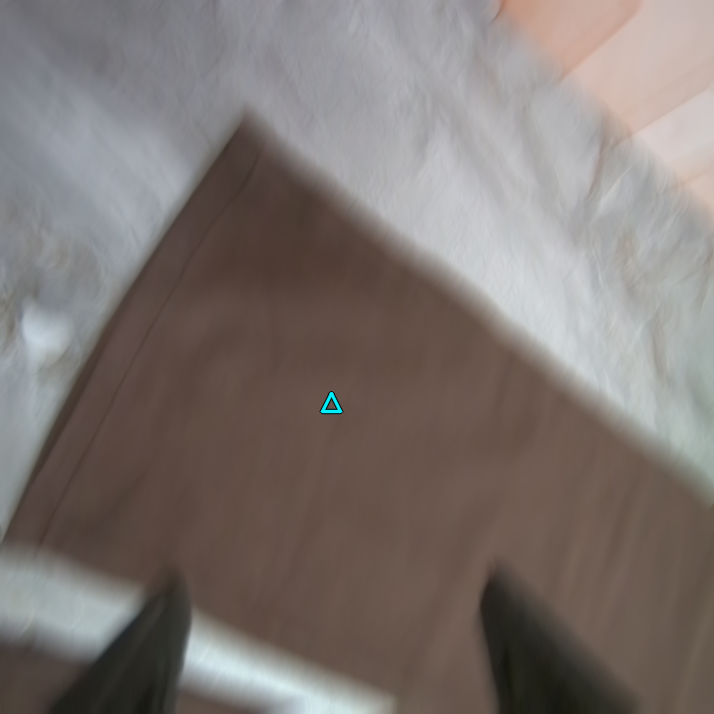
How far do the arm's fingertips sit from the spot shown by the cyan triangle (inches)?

Around 5.3 in

